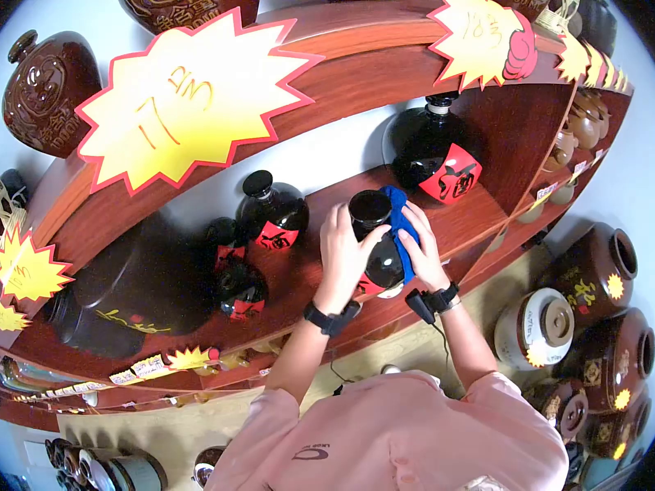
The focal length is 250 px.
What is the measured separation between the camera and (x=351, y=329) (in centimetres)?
103.1

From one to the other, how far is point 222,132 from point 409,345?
1551mm

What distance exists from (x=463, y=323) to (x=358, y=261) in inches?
8.29

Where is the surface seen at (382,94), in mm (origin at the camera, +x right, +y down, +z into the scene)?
(41, -109, 157)

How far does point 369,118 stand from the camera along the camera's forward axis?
21.45 inches

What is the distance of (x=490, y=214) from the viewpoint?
0.548 metres

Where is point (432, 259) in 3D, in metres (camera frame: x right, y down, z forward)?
(0.170, 0.021, 0.384)

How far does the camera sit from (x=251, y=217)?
50.1 cm

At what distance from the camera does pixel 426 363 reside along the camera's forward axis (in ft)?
4.310

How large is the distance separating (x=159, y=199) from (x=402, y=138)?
0.469 meters

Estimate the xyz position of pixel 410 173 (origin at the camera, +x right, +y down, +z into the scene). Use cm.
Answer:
(17.5, -15.1, 49.4)

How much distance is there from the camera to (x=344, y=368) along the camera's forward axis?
143.1cm

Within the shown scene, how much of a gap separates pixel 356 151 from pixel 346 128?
0.065m

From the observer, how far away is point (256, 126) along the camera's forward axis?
13.7 cm

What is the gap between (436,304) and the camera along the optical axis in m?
0.402

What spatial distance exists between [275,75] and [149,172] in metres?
0.098

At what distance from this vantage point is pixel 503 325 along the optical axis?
1151 mm
